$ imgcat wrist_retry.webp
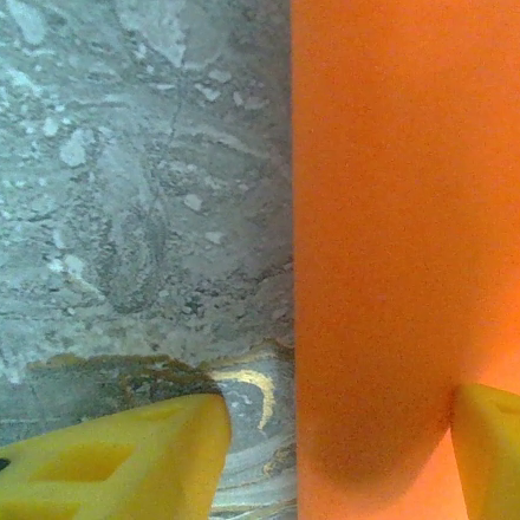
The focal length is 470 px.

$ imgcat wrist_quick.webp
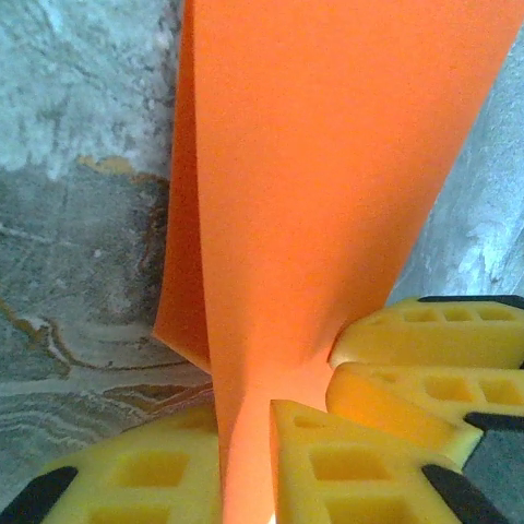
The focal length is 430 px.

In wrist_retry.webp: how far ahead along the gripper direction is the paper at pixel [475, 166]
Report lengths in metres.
0.013 meters.
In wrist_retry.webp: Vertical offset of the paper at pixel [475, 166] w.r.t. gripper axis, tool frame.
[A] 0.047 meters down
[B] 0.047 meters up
B
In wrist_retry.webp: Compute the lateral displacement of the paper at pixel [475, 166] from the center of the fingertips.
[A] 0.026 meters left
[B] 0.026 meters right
B
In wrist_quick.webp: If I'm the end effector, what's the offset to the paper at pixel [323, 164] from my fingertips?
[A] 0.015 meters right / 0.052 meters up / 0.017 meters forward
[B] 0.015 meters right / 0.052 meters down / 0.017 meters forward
A
